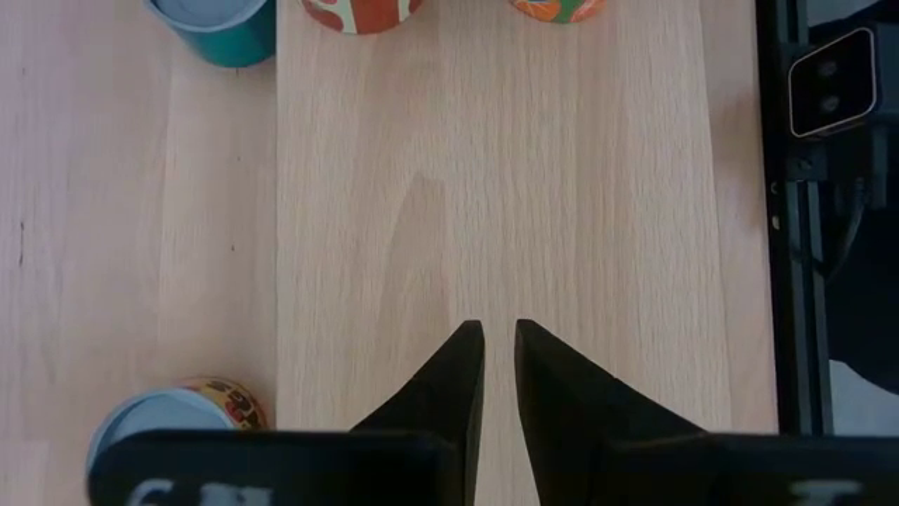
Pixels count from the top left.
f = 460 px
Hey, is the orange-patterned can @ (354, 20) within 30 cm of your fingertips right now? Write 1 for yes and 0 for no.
1
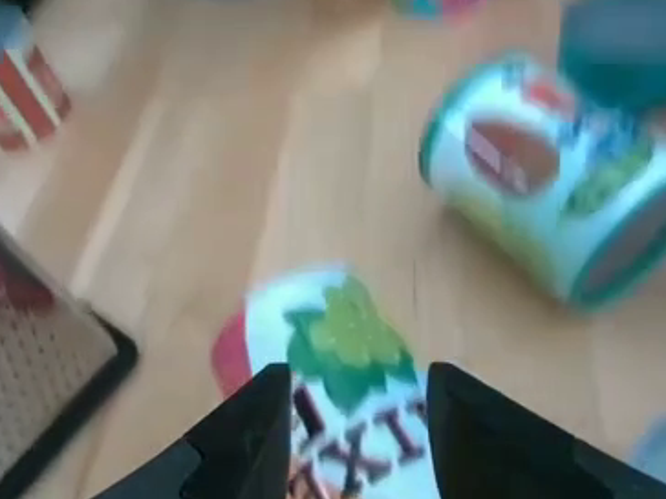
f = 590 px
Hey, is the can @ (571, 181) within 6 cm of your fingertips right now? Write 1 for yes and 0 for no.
0
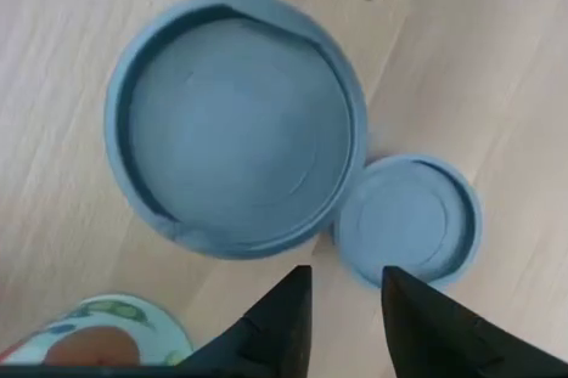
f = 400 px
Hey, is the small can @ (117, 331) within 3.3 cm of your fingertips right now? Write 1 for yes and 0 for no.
0
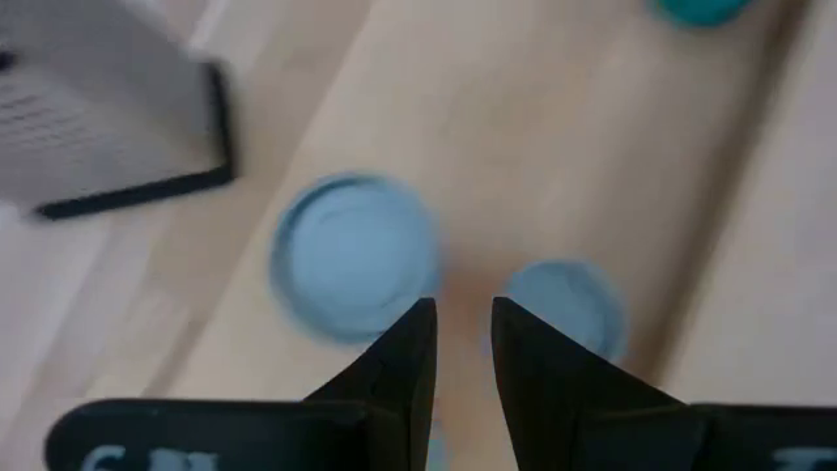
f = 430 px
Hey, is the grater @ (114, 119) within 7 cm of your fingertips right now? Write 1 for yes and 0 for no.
0
